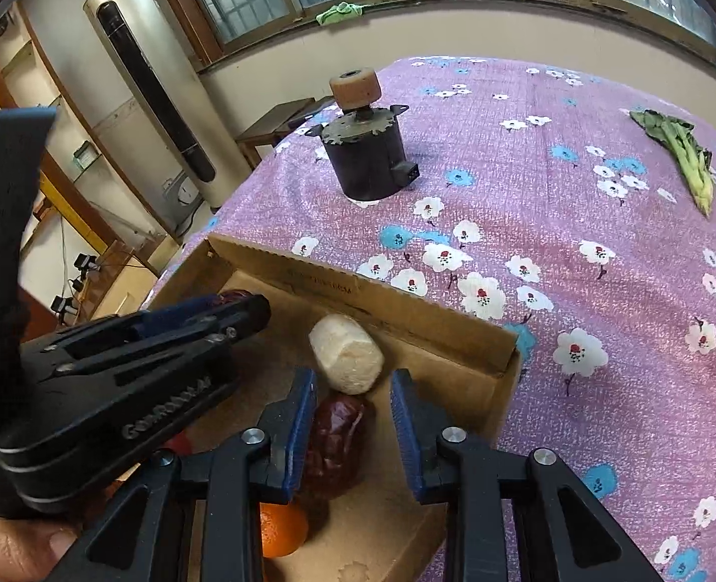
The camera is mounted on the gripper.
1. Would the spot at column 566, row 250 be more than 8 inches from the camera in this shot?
no
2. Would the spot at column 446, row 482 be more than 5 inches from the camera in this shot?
no
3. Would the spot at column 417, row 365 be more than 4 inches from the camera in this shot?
yes
